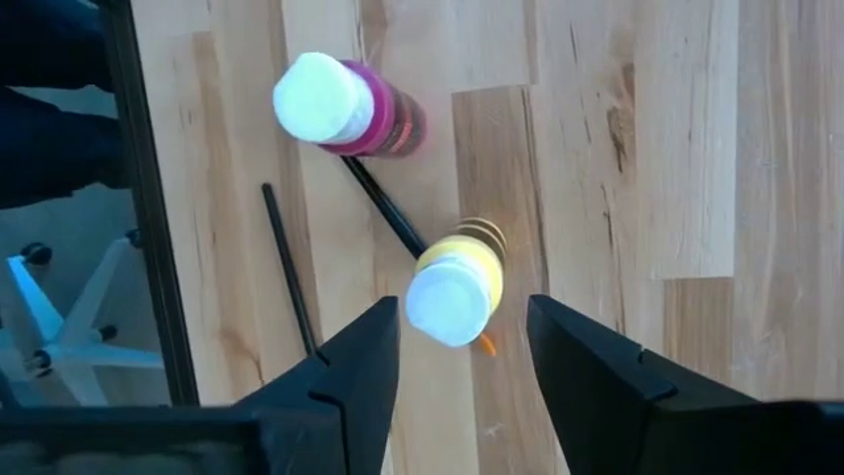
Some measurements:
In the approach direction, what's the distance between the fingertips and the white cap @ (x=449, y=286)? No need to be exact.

2 centimeters.

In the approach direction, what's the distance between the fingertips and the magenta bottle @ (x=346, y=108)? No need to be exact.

4 centimeters.

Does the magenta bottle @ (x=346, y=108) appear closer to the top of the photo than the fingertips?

Yes.

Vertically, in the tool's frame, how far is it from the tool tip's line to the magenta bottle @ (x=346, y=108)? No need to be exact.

5 centimeters up.

